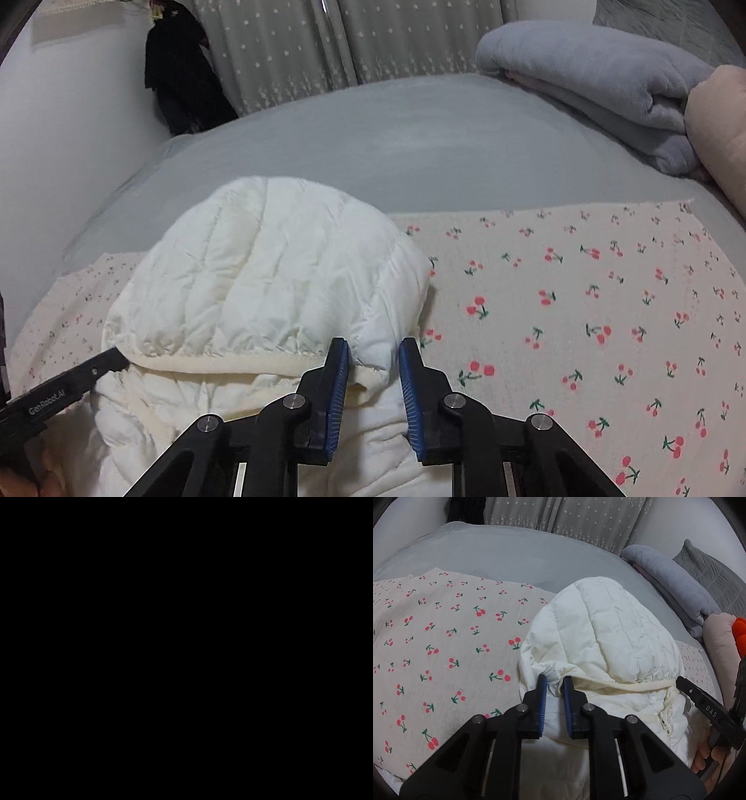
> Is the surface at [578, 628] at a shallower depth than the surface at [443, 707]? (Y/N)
N.
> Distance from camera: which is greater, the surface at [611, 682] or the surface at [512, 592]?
The surface at [512, 592].
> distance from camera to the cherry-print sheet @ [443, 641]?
Approximately 11.5 cm.
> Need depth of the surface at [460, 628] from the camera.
Approximately 13.1 cm.
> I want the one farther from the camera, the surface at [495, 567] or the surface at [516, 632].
The surface at [495, 567].
